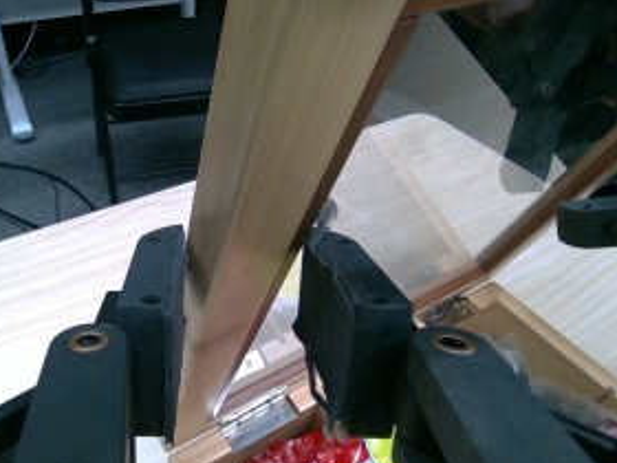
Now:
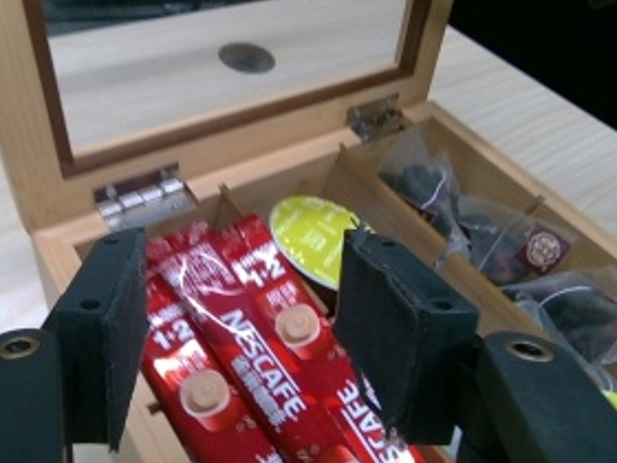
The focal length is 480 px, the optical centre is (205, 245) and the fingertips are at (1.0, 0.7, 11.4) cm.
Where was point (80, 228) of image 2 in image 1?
[208, 447]
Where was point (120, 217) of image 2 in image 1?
[235, 429]
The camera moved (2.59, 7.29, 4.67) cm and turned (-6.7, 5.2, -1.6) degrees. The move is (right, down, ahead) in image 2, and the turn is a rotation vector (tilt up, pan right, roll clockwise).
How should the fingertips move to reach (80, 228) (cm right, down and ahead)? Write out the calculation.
Match in image 1: (208, 447)
Lens distortion: small
Without the rotation = (208, 447) rotated by (6.7, -5.2, 1.6) degrees = (160, 384)
Shift in y = 384 - 228 = 156 px
Pixels from centre = 384 - 245 = 139 px
Depth = (focal length * move down - pixels from centre * move ahead) / shift = (480 * 7.29 - 139 * 4.67) / 156 = (3499.2 - 649.13) / 156 = 2850.07 / 156 = 18.3 cm
Right of the camera = (x - centre x) * depth / focal length = (80 - 205) * 18.3 / 480 = -4.8 cm
Down from the camera = (y - centre y) * depth / focal length = (228 - 245) * 18.3 / 480 = -0.6 cm
From the fingertips = (right, down, depth) - fingertips = (-4.8, -0.6, 18.3) - (1.0, 0.7, 11.4) = (-5.8, -1.3, 6.9) cm
Would the fingertips close on that exact spot? no
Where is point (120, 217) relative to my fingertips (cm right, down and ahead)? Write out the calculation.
Match in image 1: (235, 429)
Lens distortion: small
Without the rotation = (235, 429) rotated by (6.7, -5.2, 1.6) degrees = (187, 367)
Shift in y = 367 - 217 = 150 px
Pixels from centre = 367 - 245 = 122 px
Depth = (focal length * move down - pixels from centre * move ahead) / shift = (480 * 7.29 - 122 * 4.67) / 150 = (3499.2 - 569.74) / 150 = 2929.46 / 150 = 19.5 cm
Right of the camera = (x - centre x) * depth / focal length = (120 - 205) * 19.5 / 480 = -3.5 cm
Down from the camera = (y - centre y) * depth / focal length = (217 - 245) * 19.5 / 480 = -1.1 cm
From the fingertips = (right, down, depth) - fingertips = (-3.5, -1.1, 19.5) - (1.0, 0.7, 11.4) = (-4.5, -1.8, 8.1) cm
Would the fingertips close on that exact spot? no
